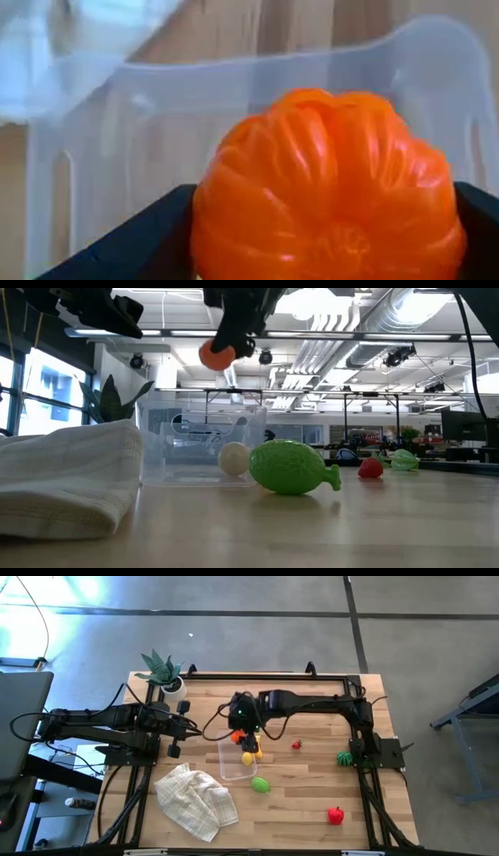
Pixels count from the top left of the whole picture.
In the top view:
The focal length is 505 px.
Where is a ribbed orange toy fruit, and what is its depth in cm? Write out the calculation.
Position in the image: (327, 246)
Endpoints: (191, 232), (463, 232)
Span in the image = 463 - 191 = 272 px
Real span ≈ 4.9 cm
Distance = focal length * real span / span in the image = 505 * 4.9 / 272 = 9.1 cm
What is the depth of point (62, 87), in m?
0.28
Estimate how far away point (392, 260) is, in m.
0.09
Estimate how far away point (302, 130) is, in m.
0.09
